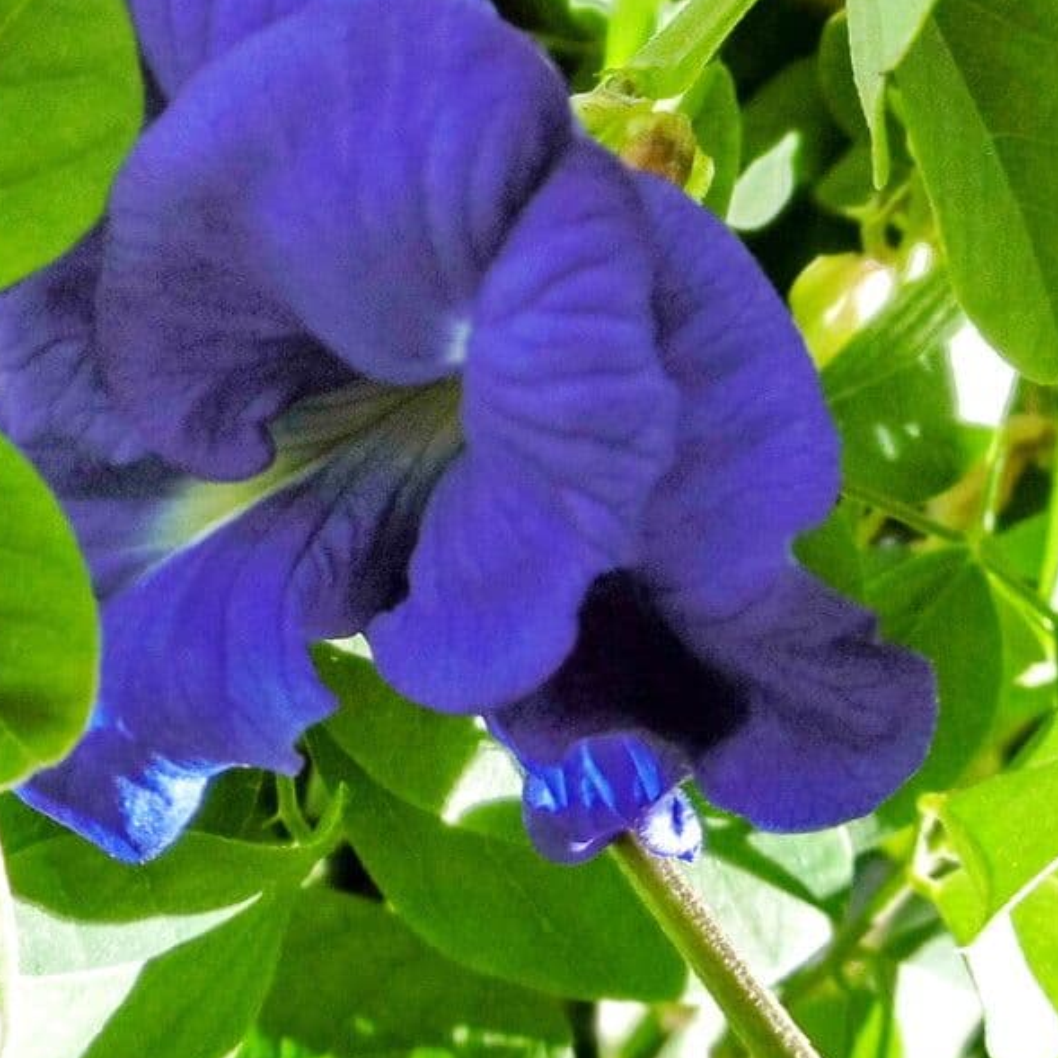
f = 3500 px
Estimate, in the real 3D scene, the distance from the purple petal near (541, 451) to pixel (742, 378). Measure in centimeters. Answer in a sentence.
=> As the crow flies, the purple petal near (541, 451) to pixel (742, 378) is 0.9 cm.
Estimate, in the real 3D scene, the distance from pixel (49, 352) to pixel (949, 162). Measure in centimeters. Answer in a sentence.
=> As the crow flies, pixel (49, 352) to pixel (949, 162) is 4.9 cm.
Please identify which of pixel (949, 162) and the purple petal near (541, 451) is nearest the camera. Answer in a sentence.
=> Between pixel (949, 162) and the purple petal near (541, 451), the one more in the foreground is the purple petal near (541, 451).
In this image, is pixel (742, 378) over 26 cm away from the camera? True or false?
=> false
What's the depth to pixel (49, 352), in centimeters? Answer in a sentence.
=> The camera is separated from pixel (49, 352) by 15.9 cm.
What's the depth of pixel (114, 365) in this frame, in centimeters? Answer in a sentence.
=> Along the camera's viewing axis, pixel (114, 365) is 15.7 cm out.
